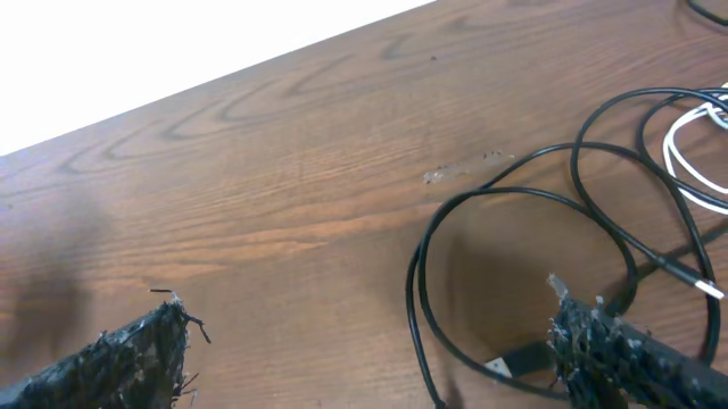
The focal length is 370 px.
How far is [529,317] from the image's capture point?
24.8cm

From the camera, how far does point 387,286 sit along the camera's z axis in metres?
0.29

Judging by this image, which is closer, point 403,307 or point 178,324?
point 178,324

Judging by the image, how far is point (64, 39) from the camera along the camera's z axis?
0.51 m

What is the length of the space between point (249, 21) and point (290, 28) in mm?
56

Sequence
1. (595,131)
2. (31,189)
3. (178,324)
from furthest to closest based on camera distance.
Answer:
(31,189), (595,131), (178,324)

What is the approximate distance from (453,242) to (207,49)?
17.93 inches

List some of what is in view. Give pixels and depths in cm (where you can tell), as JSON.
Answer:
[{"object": "USB plug", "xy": [514, 364], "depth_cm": 23.5}, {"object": "white cable", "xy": [669, 147]}]

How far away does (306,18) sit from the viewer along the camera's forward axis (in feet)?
1.65

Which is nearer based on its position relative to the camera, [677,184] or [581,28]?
[677,184]

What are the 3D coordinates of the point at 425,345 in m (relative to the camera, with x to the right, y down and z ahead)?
(0.046, 0.101, 0.259)

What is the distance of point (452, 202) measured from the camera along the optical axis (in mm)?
319

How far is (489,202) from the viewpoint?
308 millimetres

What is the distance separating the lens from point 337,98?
1.491 feet

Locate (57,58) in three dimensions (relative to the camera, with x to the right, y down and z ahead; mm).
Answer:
(-441, -210, 532)

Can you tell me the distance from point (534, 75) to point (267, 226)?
1.017ft

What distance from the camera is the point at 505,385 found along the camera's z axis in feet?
0.76

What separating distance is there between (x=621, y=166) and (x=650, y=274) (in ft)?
0.30
